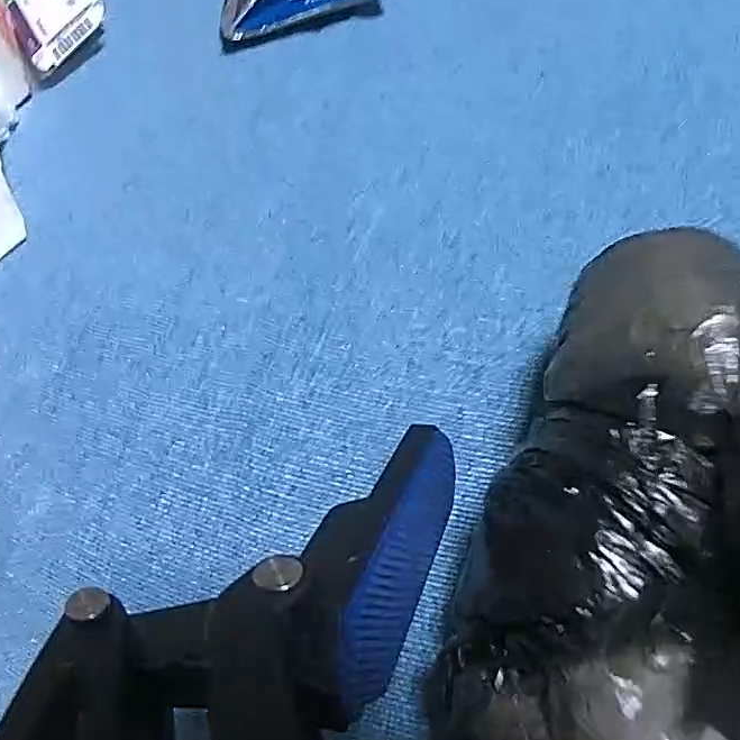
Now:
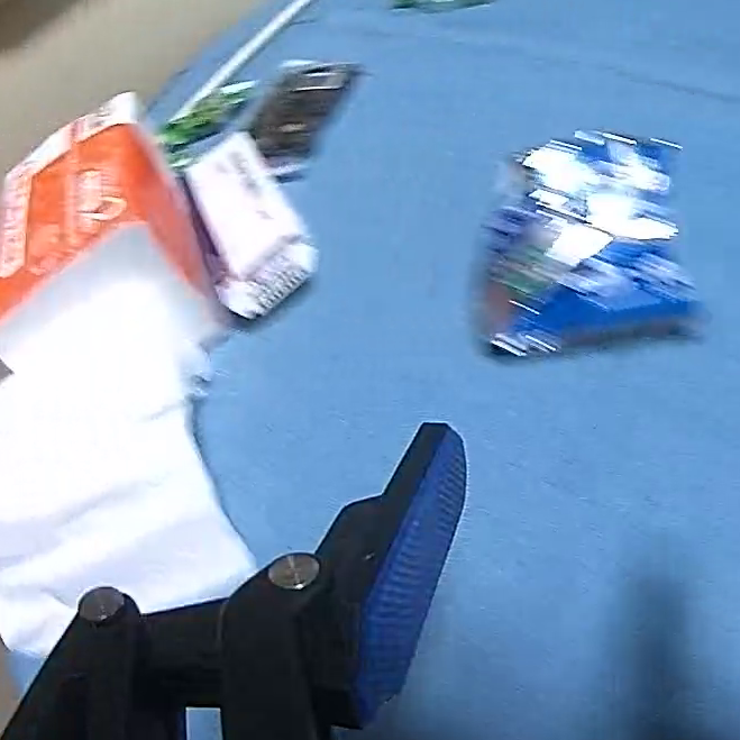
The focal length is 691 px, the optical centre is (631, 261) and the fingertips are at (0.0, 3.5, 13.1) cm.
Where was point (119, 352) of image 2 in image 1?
out of view
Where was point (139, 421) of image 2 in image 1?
out of view
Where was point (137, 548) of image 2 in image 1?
out of view
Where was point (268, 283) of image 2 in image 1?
[68, 39]
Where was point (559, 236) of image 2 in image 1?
out of view
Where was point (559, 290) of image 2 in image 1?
out of view
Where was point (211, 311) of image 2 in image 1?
[22, 70]
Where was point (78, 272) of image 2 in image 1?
out of view
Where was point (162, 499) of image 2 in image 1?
out of view
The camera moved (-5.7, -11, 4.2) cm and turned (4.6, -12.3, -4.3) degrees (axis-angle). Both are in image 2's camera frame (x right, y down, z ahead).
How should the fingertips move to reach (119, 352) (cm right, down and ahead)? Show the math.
In image 1: out of view, so can't triangulate
Depth ≈ 19.7 cm
Right of the camera ≈ -18.4 cm
Down from the camera ≈ 3.2 cm
Offset = (right, down, depth) − fingertips = (-18.4, 3.2, 19.7) − (0.0, 3.5, 13.1) = (-18.4, -0.3, 6.6) cm
Between the fingers? no
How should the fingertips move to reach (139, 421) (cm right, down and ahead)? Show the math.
In image 1: out of view, so can't triangulate
Depth ≈ 18.8 cm
Right of the camera ≈ -16.9 cm
Down from the camera ≈ 5.5 cm
Offset = (right, down, depth) − fingertips = (-16.9, 5.5, 18.8) − (0.0, 3.5, 13.1) = (-16.9, 2.0, 5.7) cm
Between the fingers? no
